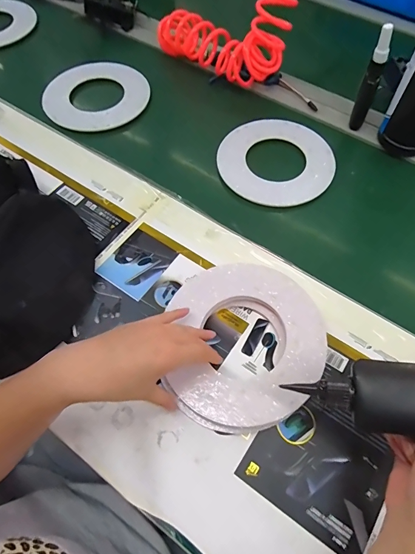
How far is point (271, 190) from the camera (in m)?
0.584
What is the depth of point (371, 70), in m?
0.562
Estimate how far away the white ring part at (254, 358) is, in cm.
42.3
